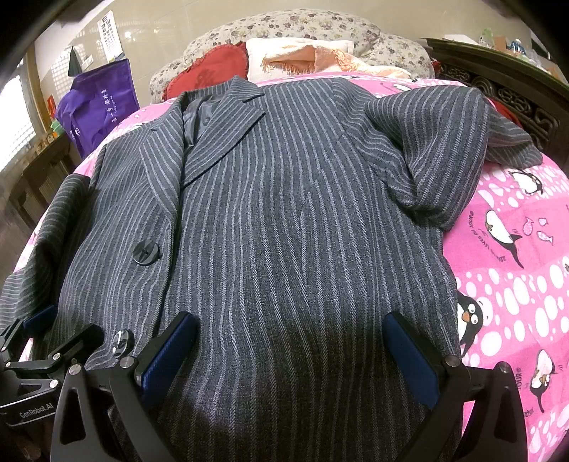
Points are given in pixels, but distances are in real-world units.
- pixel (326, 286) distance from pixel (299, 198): 0.070 m
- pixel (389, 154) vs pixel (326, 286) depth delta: 0.042 m
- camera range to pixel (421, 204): 0.123 m
